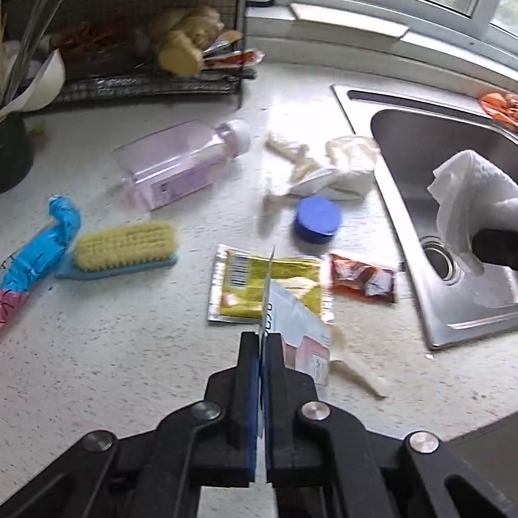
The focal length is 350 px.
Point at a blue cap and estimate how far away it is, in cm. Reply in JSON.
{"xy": [317, 221], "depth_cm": 32.3}
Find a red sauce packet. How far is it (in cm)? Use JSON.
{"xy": [361, 280], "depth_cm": 31.5}
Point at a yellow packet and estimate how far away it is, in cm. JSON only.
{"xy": [239, 277], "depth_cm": 30.0}
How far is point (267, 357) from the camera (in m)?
0.10
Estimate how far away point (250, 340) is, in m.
0.11
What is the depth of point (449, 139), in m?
0.55
